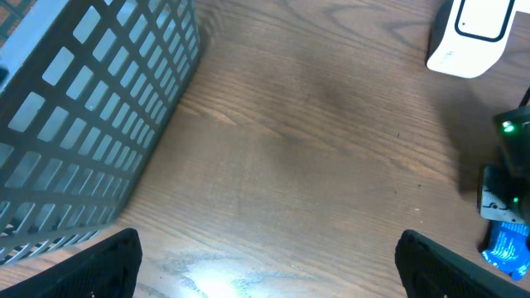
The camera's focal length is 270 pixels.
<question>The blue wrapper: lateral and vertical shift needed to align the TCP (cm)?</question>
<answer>Translate 32 cm to the right and 21 cm down.</answer>
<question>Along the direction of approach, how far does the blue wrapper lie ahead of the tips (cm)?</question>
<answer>Something like 19 cm.</answer>
